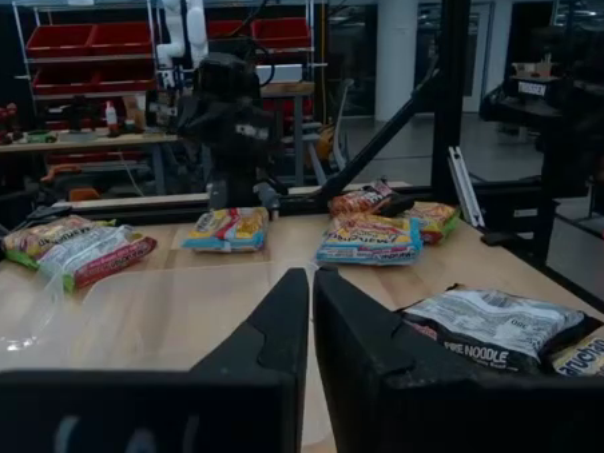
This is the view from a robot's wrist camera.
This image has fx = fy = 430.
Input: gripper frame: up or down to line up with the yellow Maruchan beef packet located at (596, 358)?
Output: down
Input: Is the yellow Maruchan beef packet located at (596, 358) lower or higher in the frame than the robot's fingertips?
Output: lower
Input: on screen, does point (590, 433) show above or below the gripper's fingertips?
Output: below
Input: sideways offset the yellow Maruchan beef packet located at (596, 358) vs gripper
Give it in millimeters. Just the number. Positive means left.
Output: -240
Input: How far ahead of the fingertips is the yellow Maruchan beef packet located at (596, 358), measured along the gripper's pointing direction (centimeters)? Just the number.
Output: 18
